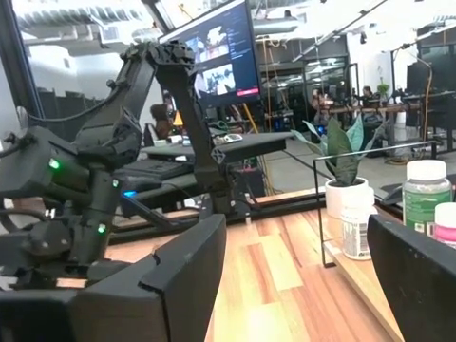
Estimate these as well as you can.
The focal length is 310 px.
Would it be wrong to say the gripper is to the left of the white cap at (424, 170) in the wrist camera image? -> no
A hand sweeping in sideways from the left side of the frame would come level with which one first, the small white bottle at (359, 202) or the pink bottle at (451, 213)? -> the small white bottle
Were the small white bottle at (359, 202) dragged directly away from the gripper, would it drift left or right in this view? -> right
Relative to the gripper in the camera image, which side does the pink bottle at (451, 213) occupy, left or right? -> right
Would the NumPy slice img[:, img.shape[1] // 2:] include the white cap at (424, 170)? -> yes
